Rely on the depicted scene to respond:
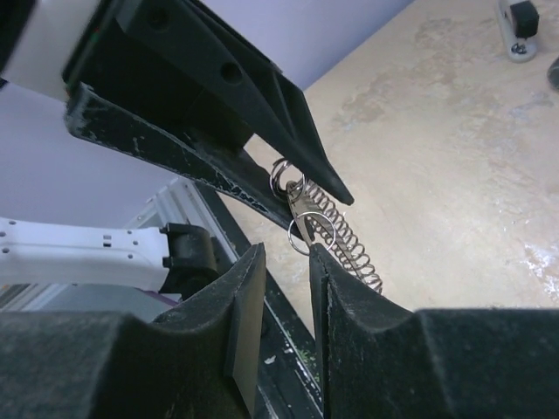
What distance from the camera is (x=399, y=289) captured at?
433 millimetres

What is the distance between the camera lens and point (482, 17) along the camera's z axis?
59.8cm

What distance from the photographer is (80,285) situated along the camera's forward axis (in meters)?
0.68

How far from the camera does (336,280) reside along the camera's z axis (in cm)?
9.8

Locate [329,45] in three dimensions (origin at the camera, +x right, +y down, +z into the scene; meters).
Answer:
(0.091, -0.346, 0.702)

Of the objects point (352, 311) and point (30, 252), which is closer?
point (352, 311)

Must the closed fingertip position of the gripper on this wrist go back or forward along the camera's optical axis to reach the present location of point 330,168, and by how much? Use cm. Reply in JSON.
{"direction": "forward", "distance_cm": 2.1}

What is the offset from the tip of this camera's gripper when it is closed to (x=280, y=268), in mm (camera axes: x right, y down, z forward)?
(-6, 66, 371)

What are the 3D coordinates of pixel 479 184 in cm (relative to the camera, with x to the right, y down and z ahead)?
(26.0, -3.9, 45.5)

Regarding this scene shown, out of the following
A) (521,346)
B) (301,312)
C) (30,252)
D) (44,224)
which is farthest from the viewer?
(301,312)

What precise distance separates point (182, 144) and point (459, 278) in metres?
0.38

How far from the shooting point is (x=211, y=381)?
6.2 cm

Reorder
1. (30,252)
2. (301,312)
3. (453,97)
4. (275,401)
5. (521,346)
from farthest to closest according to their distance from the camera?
(453,97)
(301,312)
(275,401)
(30,252)
(521,346)

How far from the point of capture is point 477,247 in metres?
0.42

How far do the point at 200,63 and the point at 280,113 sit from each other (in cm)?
4.4

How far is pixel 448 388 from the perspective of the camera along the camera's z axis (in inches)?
1.18

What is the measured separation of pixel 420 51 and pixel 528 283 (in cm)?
44.4

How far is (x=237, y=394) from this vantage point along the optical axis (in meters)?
0.08

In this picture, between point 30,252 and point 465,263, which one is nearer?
point 30,252

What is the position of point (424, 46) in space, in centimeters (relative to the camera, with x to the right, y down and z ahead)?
(25.6, -30.7, 62.2)

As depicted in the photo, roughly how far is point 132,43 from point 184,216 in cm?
54.1

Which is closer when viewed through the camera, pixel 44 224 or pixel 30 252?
pixel 30 252

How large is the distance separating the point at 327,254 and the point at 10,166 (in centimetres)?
62.1

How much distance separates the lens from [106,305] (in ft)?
2.04

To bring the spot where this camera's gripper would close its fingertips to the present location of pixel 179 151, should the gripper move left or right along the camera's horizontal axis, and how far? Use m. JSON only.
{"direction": "left", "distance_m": 0.047}

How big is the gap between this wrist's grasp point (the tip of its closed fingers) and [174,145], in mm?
68

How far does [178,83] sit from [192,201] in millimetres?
527
